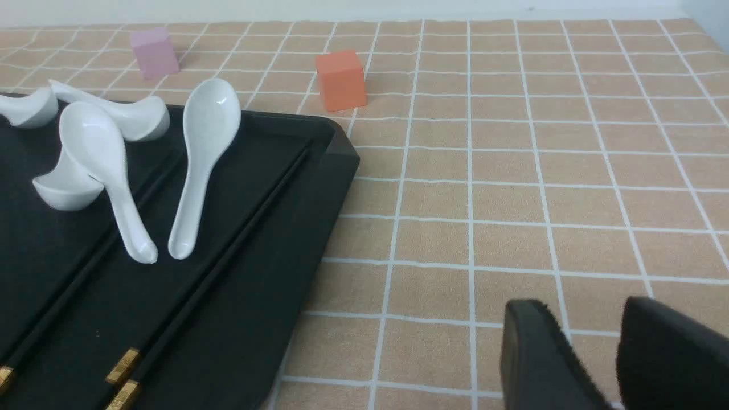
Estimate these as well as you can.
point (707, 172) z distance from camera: 37 cm
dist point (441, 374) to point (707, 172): 26 cm
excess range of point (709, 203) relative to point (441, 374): 8 cm
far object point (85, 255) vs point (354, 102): Point (354, 102)
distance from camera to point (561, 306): 29 cm
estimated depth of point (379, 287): 31 cm
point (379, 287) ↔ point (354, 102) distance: 21 cm
